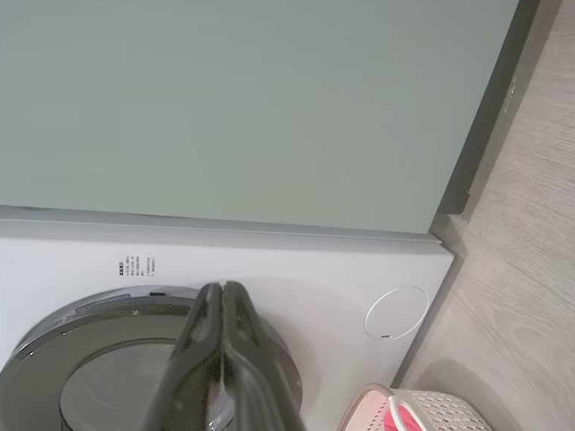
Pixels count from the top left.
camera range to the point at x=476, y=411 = 58.5 centimetres
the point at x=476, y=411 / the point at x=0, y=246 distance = 73.8 centimetres
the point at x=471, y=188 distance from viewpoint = 66.7 centimetres
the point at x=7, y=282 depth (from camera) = 42.2 centimetres
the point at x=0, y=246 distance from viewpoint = 40.5 centimetres
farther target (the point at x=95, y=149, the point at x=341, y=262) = the point at x=341, y=262
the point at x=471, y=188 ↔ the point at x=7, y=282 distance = 72.9 centimetres
